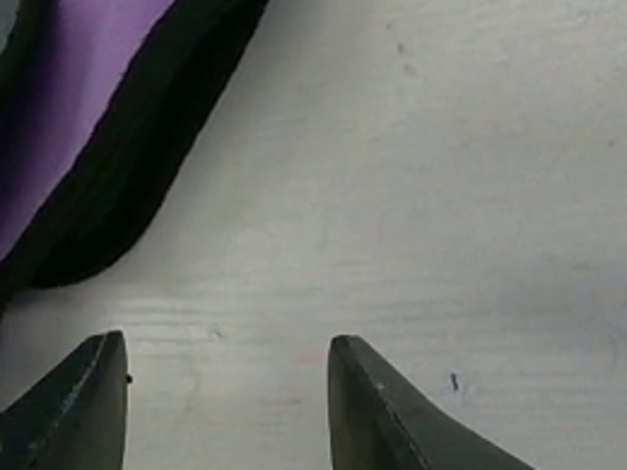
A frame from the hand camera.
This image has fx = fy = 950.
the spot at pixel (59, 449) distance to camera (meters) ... 0.095
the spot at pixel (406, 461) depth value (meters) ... 0.094
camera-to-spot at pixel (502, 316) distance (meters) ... 0.214
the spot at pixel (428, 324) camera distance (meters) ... 0.221
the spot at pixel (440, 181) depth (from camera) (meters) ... 0.213
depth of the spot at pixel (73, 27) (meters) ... 0.211
